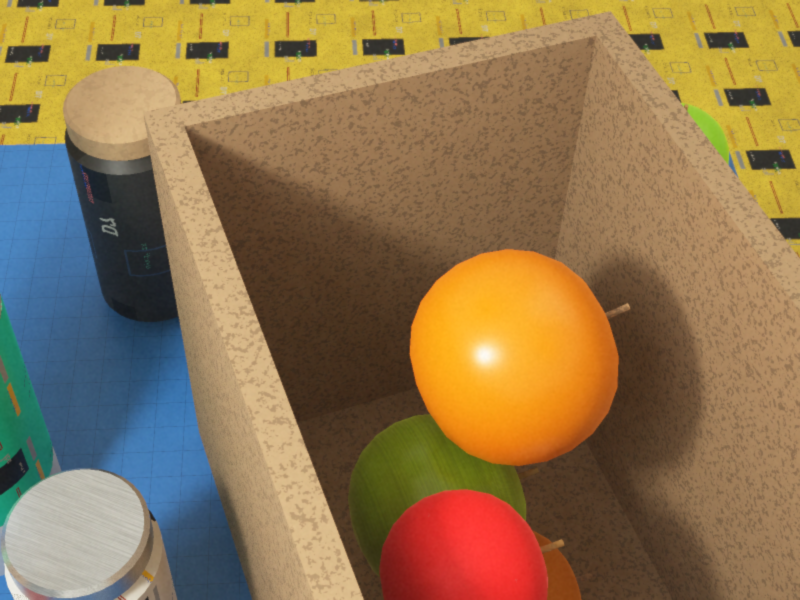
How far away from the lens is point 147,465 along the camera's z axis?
0.627 meters

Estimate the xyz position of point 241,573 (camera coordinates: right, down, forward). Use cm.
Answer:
(-7.6, 13.1, 59.0)

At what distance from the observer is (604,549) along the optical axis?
1.968 feet

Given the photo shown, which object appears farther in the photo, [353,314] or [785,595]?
[353,314]

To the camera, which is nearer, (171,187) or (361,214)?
(171,187)

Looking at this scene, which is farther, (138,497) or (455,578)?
(138,497)

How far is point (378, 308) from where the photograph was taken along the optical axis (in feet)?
1.951

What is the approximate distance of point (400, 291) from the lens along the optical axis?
1.938 feet

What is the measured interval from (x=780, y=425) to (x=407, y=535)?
0.471 feet

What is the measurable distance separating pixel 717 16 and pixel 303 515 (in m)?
2.100

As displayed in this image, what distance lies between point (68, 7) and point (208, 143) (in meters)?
1.904

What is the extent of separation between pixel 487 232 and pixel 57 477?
0.742ft

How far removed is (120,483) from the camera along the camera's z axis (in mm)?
476

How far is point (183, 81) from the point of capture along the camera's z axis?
2.122 meters

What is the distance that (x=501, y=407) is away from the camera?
1.400 ft

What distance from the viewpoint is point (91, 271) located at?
0.709m

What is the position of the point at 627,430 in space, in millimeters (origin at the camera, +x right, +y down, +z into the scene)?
(108, 62, 584)
